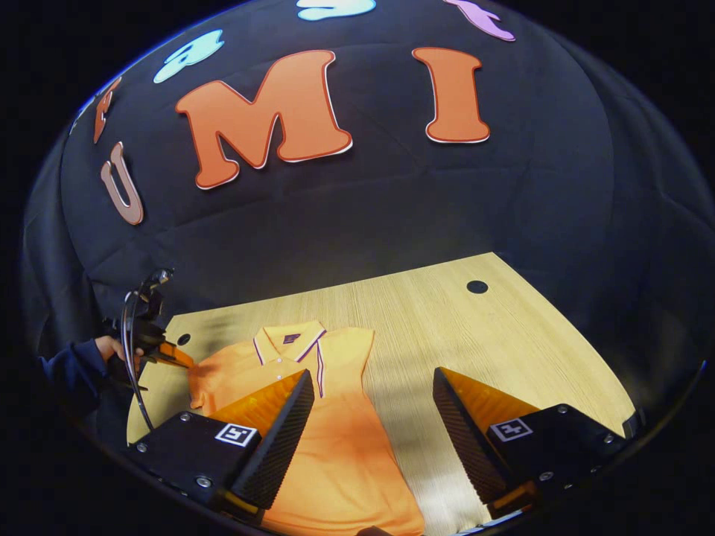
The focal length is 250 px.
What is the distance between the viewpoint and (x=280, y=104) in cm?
32.1

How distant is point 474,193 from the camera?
1.599 feet

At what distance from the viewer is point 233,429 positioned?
0.211ft

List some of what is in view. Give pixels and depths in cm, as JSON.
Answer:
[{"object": "orange polo shirt", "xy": [327, 438], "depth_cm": 26.3}, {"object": "pale wooden table", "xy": [520, 342], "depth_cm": 34.6}]

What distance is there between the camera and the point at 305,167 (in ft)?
1.372

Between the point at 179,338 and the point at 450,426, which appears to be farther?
the point at 179,338

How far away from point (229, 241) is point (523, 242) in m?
0.799

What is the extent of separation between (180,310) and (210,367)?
35.0 centimetres

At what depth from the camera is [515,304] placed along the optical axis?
1.424 ft

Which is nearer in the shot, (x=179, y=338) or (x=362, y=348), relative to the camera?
(x=362, y=348)

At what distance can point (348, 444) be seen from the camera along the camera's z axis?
0.250 metres

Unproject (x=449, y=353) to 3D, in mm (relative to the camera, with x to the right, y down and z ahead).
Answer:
(160, 170, 373)

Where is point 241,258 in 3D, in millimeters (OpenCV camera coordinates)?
(-282, -27, 536)

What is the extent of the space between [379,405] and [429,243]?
1.408 feet

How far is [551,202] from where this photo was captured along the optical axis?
0.499 m

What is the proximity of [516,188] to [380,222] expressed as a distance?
14.56 inches

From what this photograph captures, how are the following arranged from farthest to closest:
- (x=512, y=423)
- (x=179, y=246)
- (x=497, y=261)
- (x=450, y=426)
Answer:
1. (x=497, y=261)
2. (x=179, y=246)
3. (x=450, y=426)
4. (x=512, y=423)

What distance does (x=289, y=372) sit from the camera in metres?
0.389
